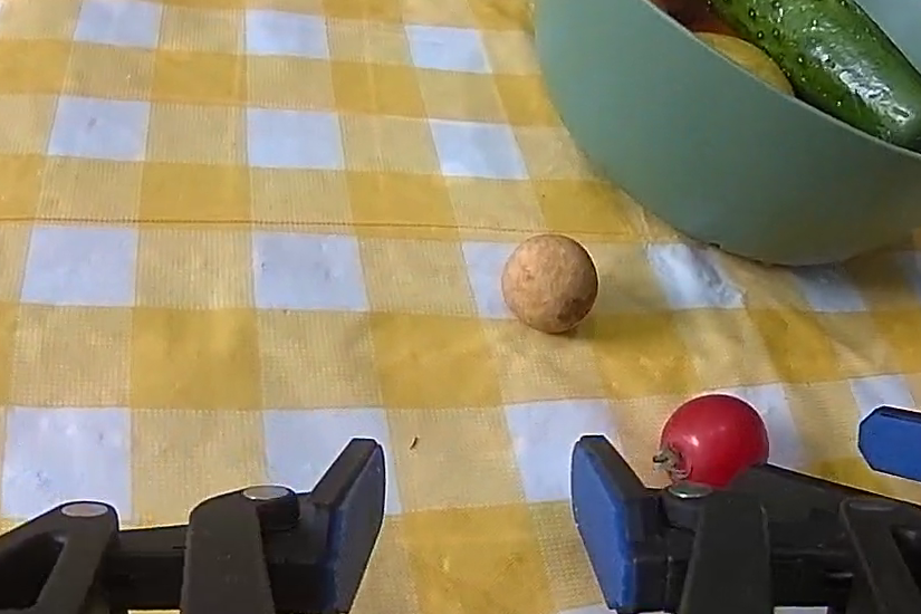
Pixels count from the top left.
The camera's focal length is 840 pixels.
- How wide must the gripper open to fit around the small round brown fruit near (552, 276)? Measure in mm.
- around 26 millimeters
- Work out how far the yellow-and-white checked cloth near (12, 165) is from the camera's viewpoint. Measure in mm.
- around 219 millimeters
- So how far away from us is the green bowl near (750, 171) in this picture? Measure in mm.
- around 231 millimeters
